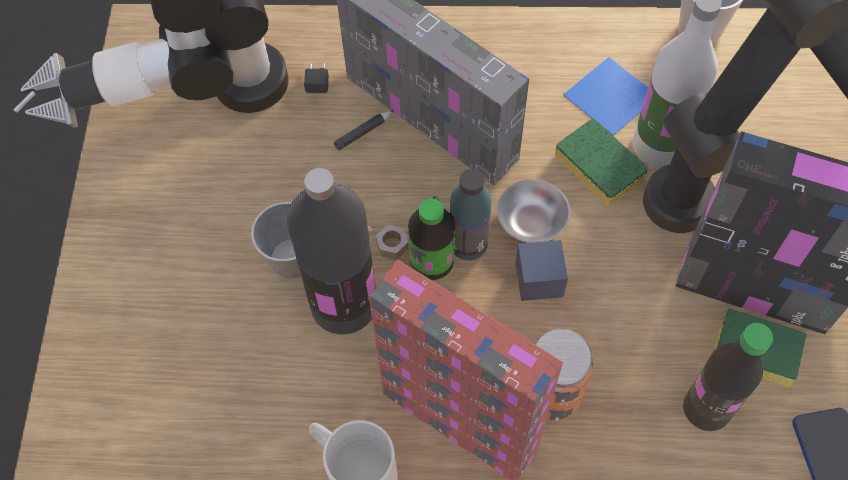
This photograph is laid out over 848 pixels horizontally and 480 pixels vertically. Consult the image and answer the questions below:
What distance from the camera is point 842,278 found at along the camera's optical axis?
1.193 meters

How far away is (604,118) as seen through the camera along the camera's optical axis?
147.5 cm

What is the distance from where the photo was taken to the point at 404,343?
3.526 ft

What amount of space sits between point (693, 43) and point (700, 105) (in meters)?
0.076

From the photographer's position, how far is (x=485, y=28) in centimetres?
155.6

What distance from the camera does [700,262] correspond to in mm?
1277

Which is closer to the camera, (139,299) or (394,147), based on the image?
(139,299)

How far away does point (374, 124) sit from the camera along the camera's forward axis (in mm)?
1464

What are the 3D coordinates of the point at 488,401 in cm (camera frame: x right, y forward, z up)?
(6.6, 105.5, -16.5)

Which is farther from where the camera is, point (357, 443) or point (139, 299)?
point (139, 299)

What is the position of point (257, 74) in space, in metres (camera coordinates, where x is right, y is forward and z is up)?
(-0.235, 1.454, 0.233)

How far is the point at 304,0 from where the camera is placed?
2522mm

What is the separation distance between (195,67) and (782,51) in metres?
0.720

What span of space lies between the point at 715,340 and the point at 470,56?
0.477 m

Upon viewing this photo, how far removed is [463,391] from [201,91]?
0.580 metres

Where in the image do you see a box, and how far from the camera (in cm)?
(461, 370), 103.1 cm

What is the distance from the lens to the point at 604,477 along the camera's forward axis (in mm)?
1237

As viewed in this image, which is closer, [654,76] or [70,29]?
[654,76]
